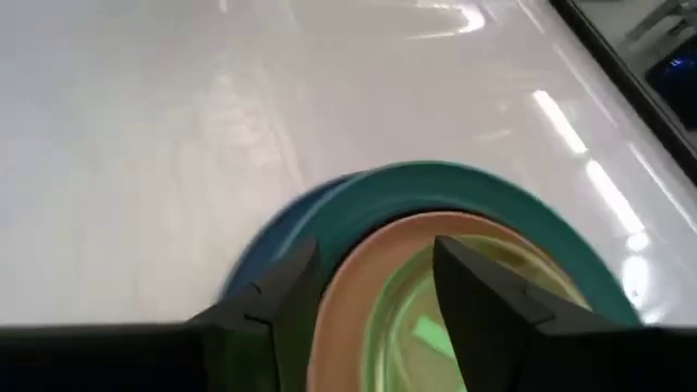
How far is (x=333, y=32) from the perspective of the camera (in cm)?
33.0

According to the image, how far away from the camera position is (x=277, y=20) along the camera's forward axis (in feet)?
1.04

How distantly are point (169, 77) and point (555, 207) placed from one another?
0.33 meters

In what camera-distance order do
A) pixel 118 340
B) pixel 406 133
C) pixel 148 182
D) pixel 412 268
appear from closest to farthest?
pixel 118 340 → pixel 412 268 → pixel 148 182 → pixel 406 133

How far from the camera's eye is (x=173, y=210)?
21.8 centimetres

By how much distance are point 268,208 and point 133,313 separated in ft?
0.31

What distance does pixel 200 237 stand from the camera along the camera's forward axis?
215 millimetres

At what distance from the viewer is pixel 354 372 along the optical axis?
165mm

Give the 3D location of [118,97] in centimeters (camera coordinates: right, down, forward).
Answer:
(-15.8, -6.9, 24.2)

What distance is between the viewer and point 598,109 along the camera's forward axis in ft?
1.27

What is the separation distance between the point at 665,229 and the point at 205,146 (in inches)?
16.12

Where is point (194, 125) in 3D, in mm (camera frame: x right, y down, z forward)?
(-107, -50, 248)

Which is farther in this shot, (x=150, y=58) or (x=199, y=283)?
(x=150, y=58)

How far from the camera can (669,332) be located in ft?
0.13

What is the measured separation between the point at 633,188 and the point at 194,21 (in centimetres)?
43.1

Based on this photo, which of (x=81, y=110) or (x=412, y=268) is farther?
(x=81, y=110)

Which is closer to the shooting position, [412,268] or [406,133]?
[412,268]

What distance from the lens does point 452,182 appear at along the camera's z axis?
23.9cm

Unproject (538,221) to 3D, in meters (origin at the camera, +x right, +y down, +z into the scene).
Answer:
(0.136, 0.017, 0.250)

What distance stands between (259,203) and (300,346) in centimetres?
16.8

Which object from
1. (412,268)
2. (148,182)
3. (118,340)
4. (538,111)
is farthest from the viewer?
(538,111)

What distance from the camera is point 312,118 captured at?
27.8cm

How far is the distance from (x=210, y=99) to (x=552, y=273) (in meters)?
0.27
